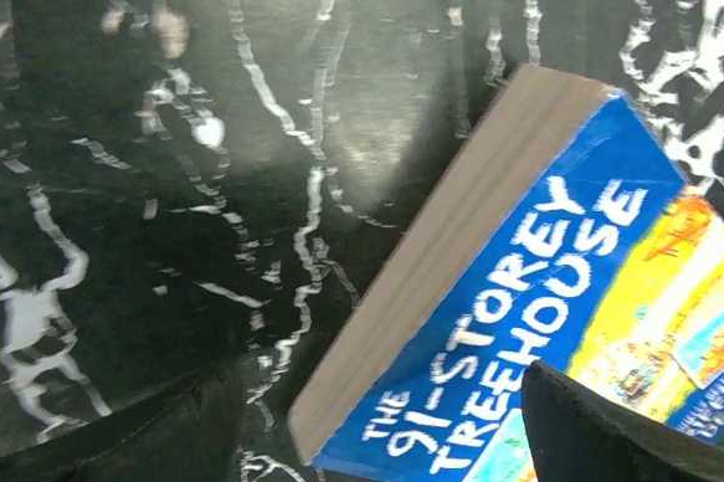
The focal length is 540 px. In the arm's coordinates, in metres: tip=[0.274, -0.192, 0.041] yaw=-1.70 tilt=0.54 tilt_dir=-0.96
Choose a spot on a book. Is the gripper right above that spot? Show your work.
Book: at (569, 263)
Where the gripper would land: (377, 361)
Offset right in the picture ~ 0.056 m
Offset up in the picture ~ 0.023 m
Picture right, in the arm's axes = (cos(yaw), sin(yaw)) = (cos(-1.70), sin(-1.70)) = (-0.129, -0.992)
Picture up, in the arm's axes = (-sin(yaw), cos(yaw)) = (0.992, -0.129)
Move = offset right * picture right + offset up * picture up = 0.056 * (-0.129, -0.992) + 0.023 * (0.992, -0.129) = (0.016, -0.059) m
Goal = tip + move = (0.274, -0.192) + (0.016, -0.059) = (0.290, -0.251) m
Length of the move = sqrt(0.016**2 + (-0.059)**2) = 0.061 m
Lined up (within 0.02 m)? 0.061 >= 0.02, so no
